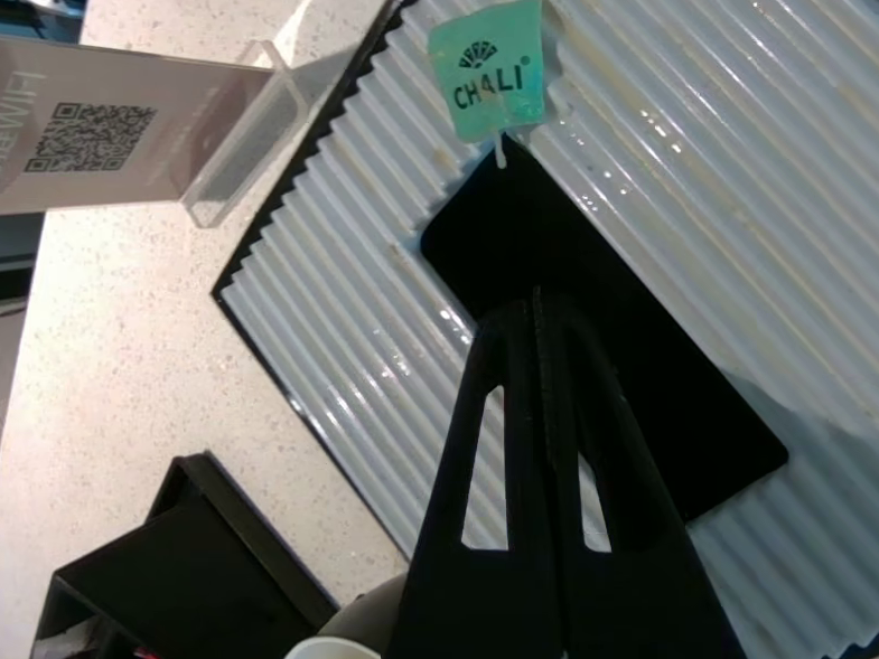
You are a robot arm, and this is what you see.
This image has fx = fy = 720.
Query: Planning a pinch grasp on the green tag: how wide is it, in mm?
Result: 19
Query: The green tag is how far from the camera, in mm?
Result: 118
